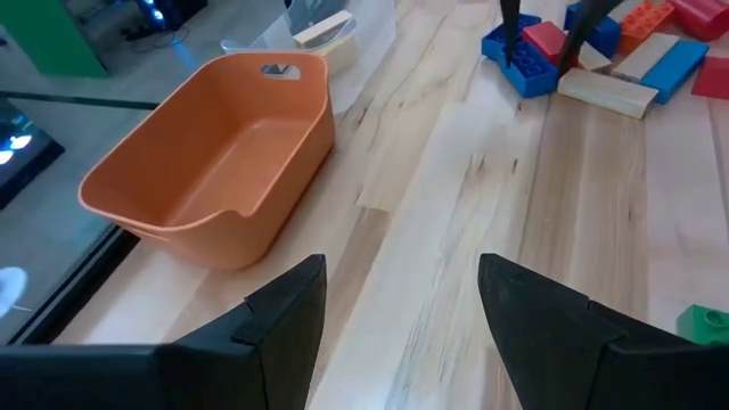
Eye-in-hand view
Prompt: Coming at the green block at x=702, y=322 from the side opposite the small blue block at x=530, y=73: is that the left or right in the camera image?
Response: right

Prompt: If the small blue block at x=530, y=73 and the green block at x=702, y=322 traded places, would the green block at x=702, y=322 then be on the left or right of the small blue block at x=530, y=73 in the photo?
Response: left

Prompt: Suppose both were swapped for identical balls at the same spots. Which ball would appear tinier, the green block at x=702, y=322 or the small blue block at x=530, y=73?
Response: the small blue block

